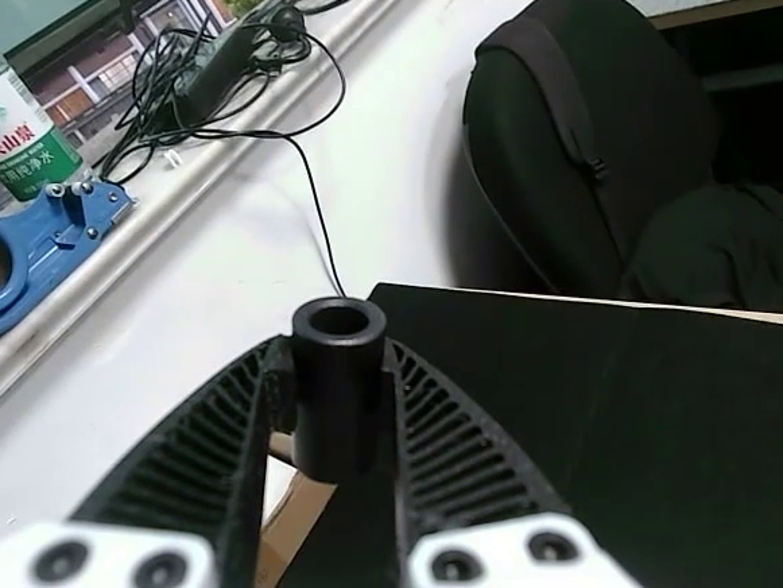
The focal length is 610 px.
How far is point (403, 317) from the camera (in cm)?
68.8
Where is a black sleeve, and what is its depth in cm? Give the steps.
Location: (340, 406)
Edges: (339, 297), (339, 482)
Span in the image = 482 - 297 = 185 px
Actual span ~ 4.1 cm
Distance from the camera = focal length * actual span / span in the image = 610 * 4.1 / 185 = 13.5 cm
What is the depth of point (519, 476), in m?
0.090
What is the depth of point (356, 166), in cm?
70.7
